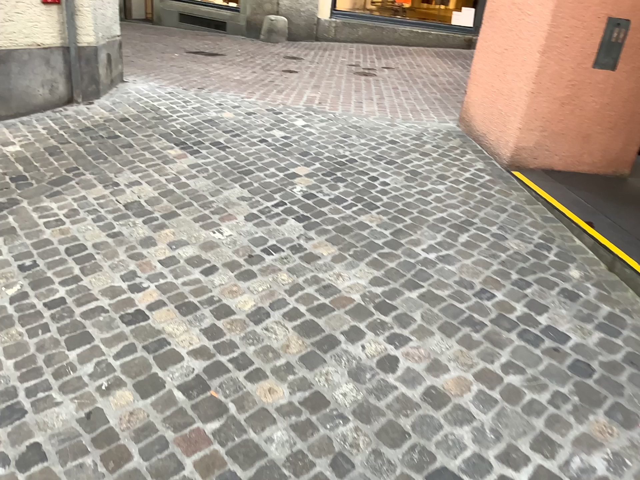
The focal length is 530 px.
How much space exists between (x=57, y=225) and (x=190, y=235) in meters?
0.73

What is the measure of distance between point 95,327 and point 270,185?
1.50 m

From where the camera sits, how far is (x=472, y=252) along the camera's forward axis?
8.90 feet

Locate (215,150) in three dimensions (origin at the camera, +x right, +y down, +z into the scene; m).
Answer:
(-0.72, -0.65, 3.82)

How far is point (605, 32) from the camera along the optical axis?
3.25 meters

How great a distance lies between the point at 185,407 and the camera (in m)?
1.79

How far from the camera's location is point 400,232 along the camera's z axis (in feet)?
9.36

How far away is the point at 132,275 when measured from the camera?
96.9 inches

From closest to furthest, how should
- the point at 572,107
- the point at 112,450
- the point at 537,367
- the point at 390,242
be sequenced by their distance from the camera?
1. the point at 112,450
2. the point at 537,367
3. the point at 390,242
4. the point at 572,107

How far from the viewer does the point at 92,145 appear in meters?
3.83

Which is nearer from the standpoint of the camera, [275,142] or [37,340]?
[37,340]

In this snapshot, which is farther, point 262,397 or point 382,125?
point 382,125

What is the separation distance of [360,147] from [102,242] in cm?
204

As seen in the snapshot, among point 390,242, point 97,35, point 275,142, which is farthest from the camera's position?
point 97,35

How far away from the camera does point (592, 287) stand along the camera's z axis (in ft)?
8.20

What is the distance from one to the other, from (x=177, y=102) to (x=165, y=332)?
3.15 meters

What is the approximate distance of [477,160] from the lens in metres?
3.87

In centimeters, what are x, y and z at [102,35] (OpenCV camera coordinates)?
(-175, -169, 436)

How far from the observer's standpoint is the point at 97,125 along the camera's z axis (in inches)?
164

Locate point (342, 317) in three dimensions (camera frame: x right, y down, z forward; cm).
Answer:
(12, 33, 224)

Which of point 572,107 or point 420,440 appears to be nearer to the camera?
point 420,440

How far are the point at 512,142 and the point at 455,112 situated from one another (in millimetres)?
1403

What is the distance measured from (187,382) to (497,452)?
1068mm
